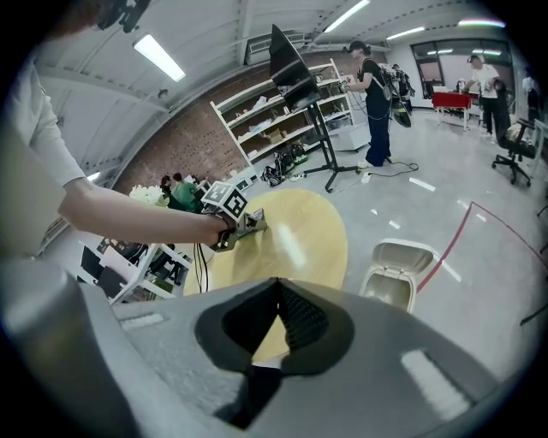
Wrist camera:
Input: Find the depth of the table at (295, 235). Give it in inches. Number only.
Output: 13.3
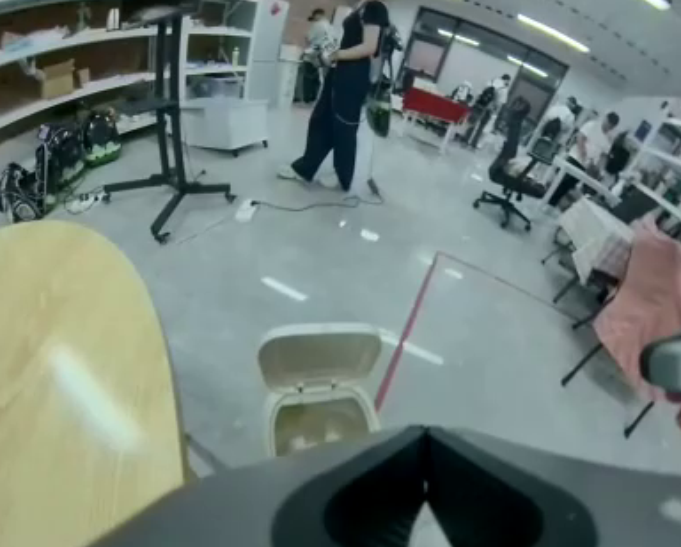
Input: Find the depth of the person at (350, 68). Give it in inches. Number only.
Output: 57.5
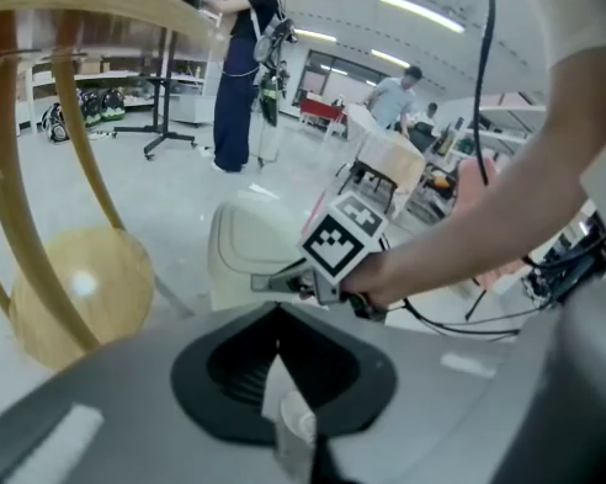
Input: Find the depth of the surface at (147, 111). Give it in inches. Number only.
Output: 70.3
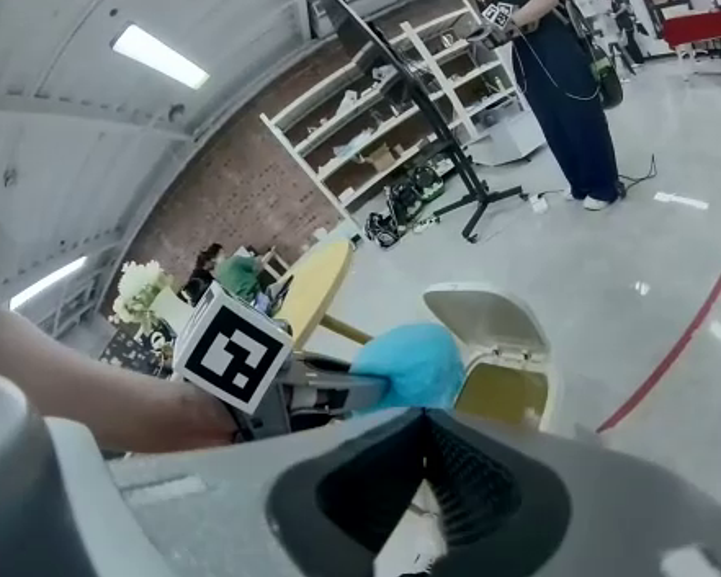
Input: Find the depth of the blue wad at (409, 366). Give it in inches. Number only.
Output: 9.6
